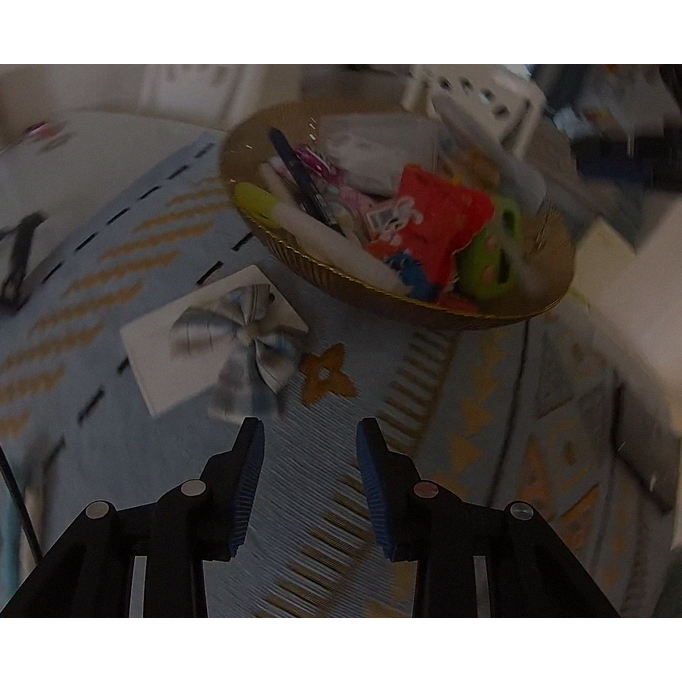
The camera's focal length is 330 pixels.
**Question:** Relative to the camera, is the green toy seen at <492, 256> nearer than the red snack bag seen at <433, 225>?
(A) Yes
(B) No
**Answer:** B

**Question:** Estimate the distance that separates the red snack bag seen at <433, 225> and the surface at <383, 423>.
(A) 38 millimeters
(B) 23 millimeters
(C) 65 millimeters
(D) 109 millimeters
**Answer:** D

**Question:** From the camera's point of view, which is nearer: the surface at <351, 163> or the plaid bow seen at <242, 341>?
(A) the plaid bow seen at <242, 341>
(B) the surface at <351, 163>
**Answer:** A

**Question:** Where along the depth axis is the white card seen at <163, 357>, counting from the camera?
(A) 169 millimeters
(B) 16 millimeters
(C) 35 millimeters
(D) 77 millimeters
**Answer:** A

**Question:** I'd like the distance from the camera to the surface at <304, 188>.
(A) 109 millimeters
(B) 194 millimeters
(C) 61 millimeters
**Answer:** B

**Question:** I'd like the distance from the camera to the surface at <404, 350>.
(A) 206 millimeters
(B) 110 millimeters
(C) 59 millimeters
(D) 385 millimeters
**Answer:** A

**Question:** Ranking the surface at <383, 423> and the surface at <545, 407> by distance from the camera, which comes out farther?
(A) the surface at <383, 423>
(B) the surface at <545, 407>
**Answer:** B

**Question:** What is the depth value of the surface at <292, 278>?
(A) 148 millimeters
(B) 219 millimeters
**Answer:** B

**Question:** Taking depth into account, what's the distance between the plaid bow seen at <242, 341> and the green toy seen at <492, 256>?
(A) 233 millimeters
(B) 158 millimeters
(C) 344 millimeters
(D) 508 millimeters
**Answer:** B

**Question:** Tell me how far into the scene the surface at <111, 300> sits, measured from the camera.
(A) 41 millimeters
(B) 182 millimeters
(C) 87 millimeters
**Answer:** B

